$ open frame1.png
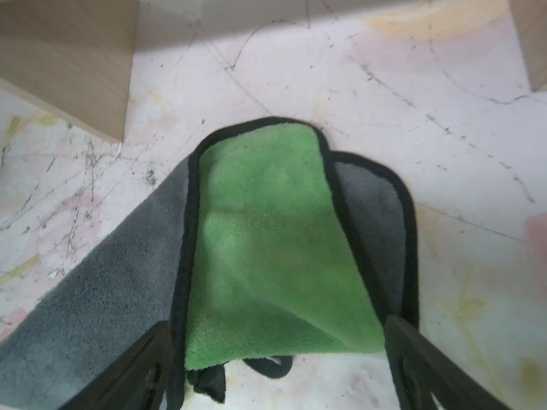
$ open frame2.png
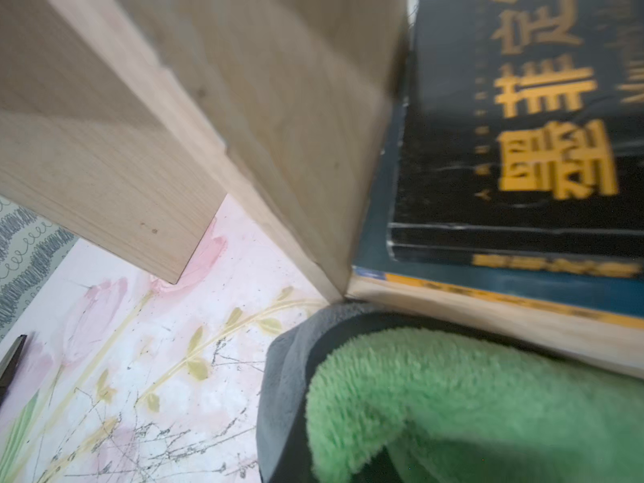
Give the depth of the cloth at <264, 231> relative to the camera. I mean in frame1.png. From where the picture was taken, the cloth at <264, 231> is about 150mm away.
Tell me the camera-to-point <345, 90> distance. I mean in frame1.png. The range from the camera to point <345, 90> is 181mm.
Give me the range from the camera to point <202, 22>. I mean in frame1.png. Point <202, 22> sits 223mm from the camera.
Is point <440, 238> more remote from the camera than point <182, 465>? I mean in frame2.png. No.
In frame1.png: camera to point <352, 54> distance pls The range from the camera to point <352, 54> is 186mm.
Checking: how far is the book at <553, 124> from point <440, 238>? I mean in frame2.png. The book at <553, 124> and point <440, 238> sit about 55mm from each other.
